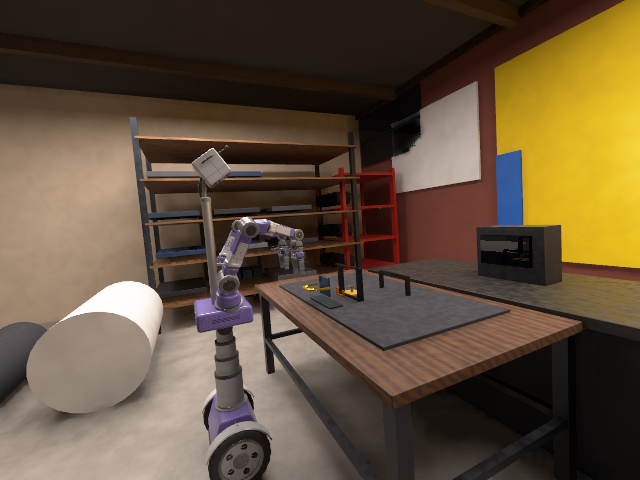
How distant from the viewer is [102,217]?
5.459m

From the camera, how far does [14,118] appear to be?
4911 mm

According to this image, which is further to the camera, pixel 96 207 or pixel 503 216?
pixel 96 207

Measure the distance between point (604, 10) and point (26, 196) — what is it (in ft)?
27.791

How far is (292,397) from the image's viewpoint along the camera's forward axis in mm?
2447

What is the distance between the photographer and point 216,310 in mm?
1624

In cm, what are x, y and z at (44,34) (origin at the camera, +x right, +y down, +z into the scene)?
(-350.3, -261.3, 374.0)

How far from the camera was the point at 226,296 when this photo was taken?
160.1 cm

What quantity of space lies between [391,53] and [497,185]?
2.697 metres

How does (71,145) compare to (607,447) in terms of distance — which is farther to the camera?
(71,145)

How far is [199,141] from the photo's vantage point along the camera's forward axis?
14.154 ft

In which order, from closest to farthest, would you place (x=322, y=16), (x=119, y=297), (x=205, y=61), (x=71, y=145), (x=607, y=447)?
(x=607, y=447) → (x=119, y=297) → (x=322, y=16) → (x=205, y=61) → (x=71, y=145)

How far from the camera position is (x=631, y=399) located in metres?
1.370

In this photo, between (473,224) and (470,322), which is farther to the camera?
(473,224)

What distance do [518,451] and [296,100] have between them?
657.5 cm

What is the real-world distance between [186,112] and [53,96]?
6.909ft

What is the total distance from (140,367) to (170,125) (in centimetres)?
494.3

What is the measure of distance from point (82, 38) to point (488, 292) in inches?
217.81

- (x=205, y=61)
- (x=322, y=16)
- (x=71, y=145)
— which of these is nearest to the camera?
(x=322, y=16)

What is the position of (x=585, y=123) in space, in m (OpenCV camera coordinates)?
(3.052, -1.339, 3.382)

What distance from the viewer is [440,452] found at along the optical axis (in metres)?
1.782

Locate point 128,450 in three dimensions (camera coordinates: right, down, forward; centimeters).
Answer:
(-129.3, 142.1, 198.7)

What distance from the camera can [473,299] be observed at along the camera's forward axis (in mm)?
1903
